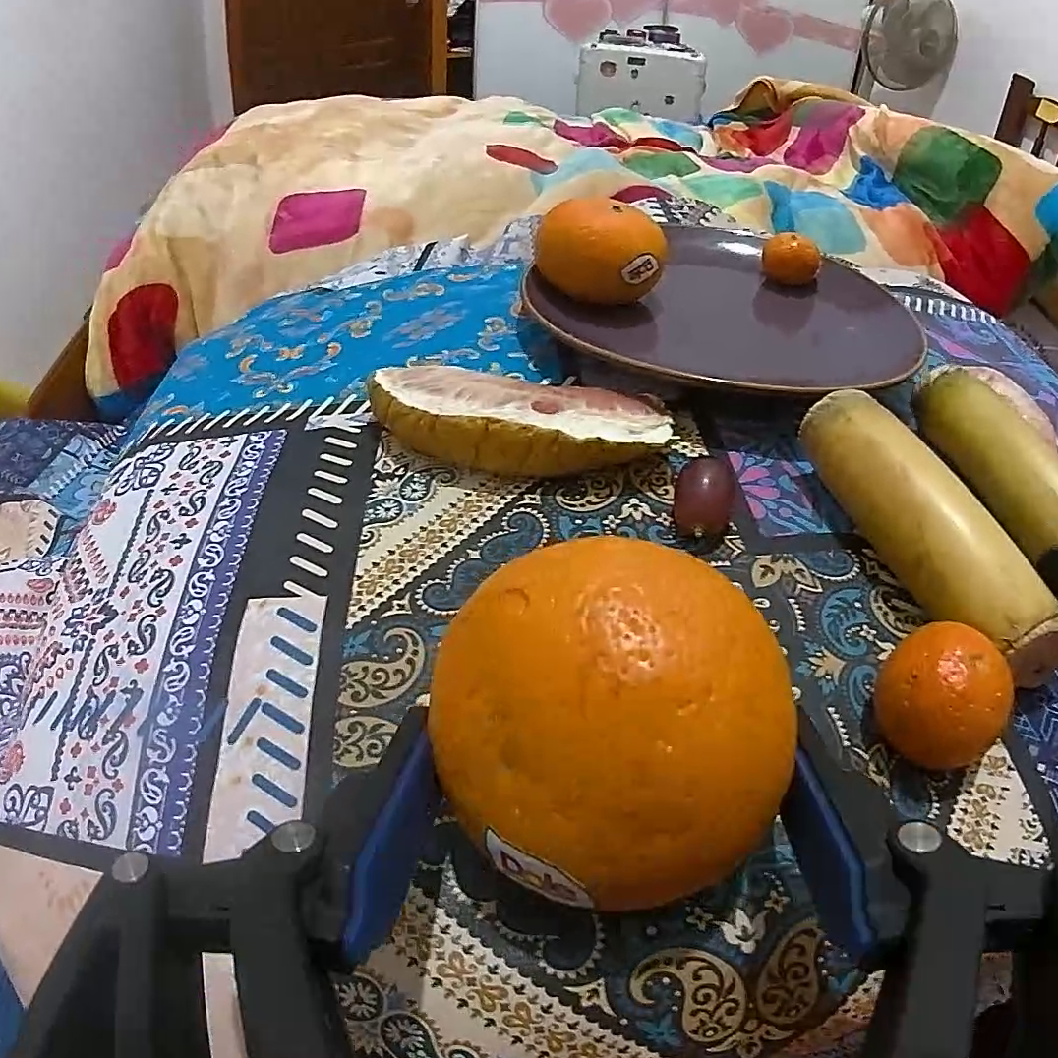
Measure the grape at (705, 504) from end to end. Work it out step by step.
Actual span: about 2.6 cm
Edges: (703, 539), (710, 455)
Apparent span = sqrt((710 - 703)^2 + (539 - 455)^2) = 84 px
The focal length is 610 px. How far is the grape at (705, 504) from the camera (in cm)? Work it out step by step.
Depth = focal length * actual span / apparent span = 610 * 2.6 / 84 = 18.9 cm
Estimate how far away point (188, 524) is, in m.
0.171
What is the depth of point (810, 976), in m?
0.099
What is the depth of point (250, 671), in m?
0.141
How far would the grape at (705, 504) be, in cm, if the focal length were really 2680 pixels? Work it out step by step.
Depth = focal length * actual span / apparent span = 2680 * 2.6 / 84 = 83.0 cm
